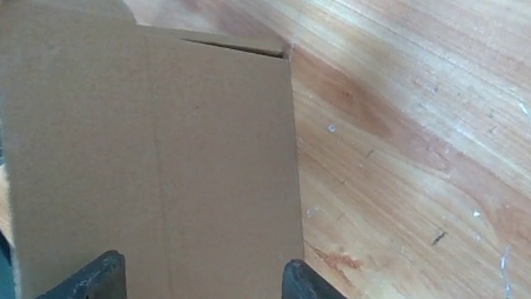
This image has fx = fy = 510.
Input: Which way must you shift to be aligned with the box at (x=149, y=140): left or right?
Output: left
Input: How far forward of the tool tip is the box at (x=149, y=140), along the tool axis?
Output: 4.2 centimetres
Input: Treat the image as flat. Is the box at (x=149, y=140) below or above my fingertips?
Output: above
